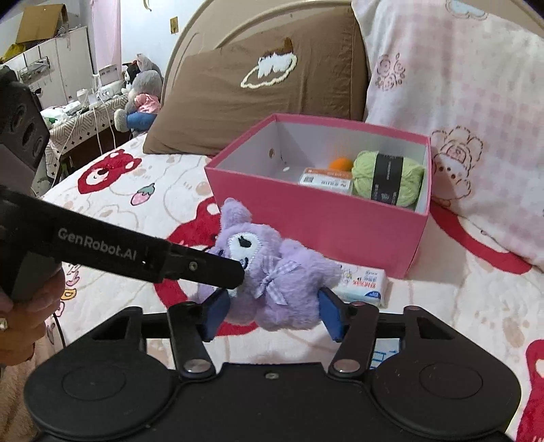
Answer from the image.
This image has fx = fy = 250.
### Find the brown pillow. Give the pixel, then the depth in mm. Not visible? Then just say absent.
(258, 88), 465 millimeters

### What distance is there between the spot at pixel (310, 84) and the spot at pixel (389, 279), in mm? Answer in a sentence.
Between the spot at pixel (310, 84) and the spot at pixel (389, 279), the distance is 357 millimeters.

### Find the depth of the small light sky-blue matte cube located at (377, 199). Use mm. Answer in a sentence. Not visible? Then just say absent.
absent

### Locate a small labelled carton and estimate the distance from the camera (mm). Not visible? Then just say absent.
(325, 179), 384 millimeters

